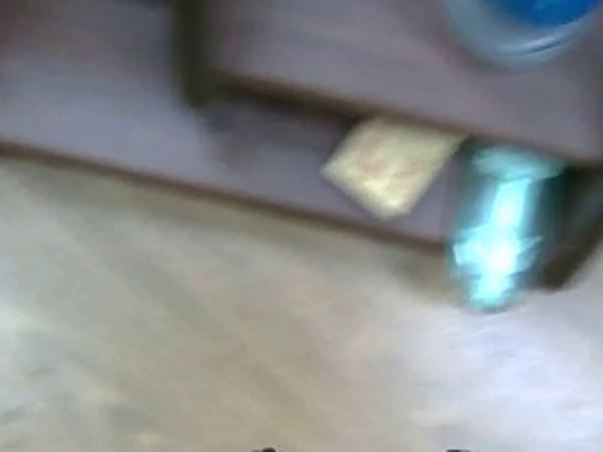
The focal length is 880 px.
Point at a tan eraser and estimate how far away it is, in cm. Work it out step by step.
Position in the image: (394, 165)
Edges: (355, 127), (427, 183)
Apparent size = sqrt((427 - 355)^2 + (183 - 127)^2) = 91 px
Physical size ≈ 2.3 cm
Depth = focal length * physical size / apparent size = 880 * 2.3 / 91 = 22.2 cm
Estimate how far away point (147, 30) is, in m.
0.229
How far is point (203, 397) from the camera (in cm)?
28.4
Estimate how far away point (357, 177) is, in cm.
22.6
